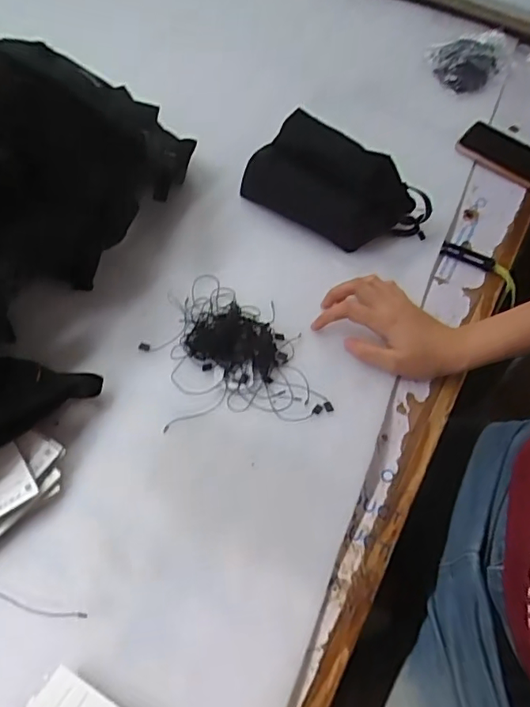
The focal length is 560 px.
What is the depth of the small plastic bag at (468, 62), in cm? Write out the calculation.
Edges: (434, 74), (507, 47)
Physical size ~ 12.7 cm
Size in pixels = sqrt((507 - 434)**2 + (74 - 47)**2) = 78 px
Depth = focal length * physical size / size in pixels = 560 * 12.7 / 78 = 91.2 cm
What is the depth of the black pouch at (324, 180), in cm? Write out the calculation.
Edges: (258, 149), (424, 238)
Physical size ~ 21.7 cm
Size in pixels = sqrt((424 - 258)**2 + (238 - 149)**2) = 188 px
Depth = focal length * physical size / size in pixels = 560 * 21.7 / 188 = 64.6 cm
